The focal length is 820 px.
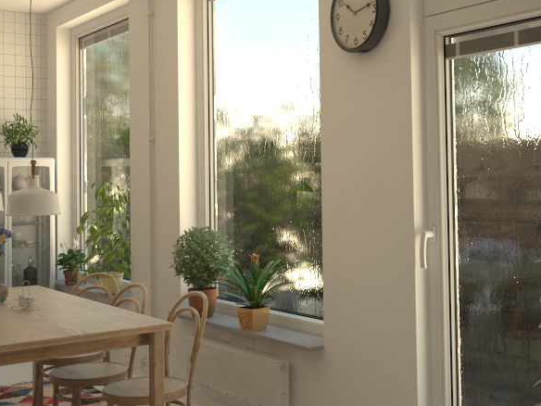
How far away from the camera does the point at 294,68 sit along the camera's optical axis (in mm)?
4604

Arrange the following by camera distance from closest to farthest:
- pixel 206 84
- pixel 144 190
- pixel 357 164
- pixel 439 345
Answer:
pixel 439 345
pixel 357 164
pixel 206 84
pixel 144 190

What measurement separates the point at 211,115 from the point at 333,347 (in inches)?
77.7

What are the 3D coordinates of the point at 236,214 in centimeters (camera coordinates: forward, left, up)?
(517, 21, -7)

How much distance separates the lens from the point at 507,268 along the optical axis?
329 centimetres

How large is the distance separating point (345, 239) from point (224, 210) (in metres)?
1.48

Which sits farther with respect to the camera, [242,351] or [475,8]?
[242,351]

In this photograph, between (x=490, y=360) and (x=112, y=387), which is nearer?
(x=490, y=360)

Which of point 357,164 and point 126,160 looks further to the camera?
point 126,160

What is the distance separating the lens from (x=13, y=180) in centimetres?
696

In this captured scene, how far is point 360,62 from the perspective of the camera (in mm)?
3838

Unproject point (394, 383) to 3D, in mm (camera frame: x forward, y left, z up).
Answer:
(3711, -557, -807)

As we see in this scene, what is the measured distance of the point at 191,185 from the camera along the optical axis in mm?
5474

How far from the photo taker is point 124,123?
6.57 meters

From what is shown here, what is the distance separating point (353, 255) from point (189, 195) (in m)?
1.82

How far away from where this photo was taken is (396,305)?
368 centimetres

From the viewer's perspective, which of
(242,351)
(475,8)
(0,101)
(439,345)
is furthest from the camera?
(0,101)

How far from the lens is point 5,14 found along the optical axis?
7.34 metres

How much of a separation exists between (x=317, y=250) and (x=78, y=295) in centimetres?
151

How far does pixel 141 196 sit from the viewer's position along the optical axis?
592 cm

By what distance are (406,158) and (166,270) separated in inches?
97.5

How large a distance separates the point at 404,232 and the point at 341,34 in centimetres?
99

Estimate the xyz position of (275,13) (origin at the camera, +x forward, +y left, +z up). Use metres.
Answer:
(4.74, -0.03, 1.10)
